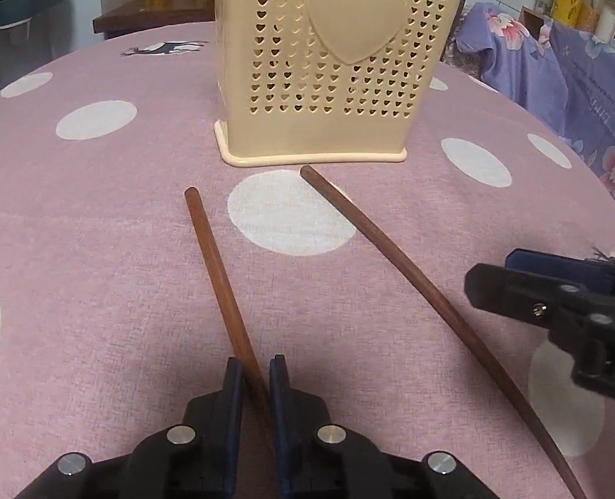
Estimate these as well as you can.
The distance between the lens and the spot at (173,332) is 13.2 centimetres.
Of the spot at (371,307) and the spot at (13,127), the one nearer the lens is the spot at (371,307).
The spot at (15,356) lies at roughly 10.7 centimetres from the camera.
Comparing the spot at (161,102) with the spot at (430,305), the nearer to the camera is the spot at (430,305).
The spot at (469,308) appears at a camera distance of 16.7 centimetres.
